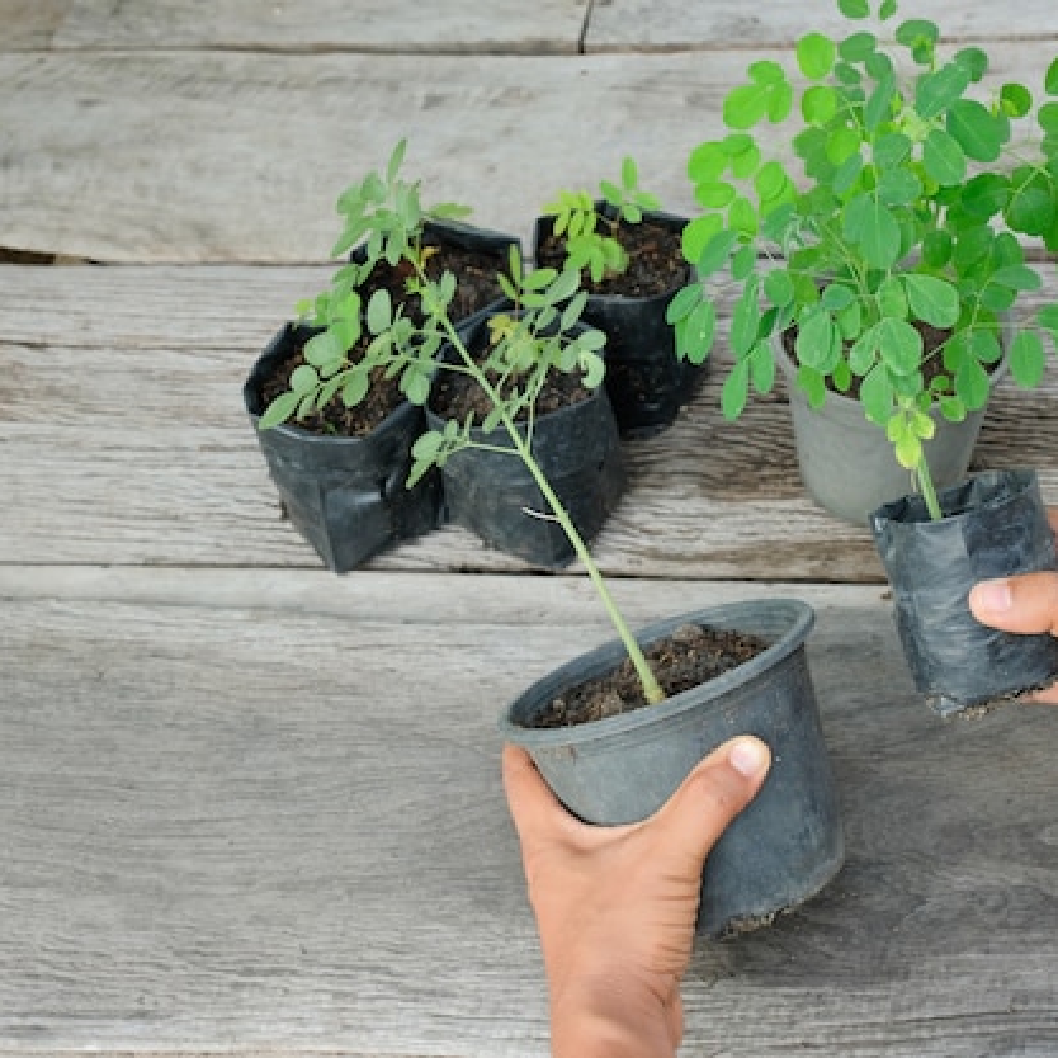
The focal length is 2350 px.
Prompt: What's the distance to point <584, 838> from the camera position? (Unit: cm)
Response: About 104.8 centimeters.

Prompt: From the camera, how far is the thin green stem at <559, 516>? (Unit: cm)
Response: About 106.6 centimeters.

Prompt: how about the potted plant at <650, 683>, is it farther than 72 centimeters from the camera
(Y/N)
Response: Y.

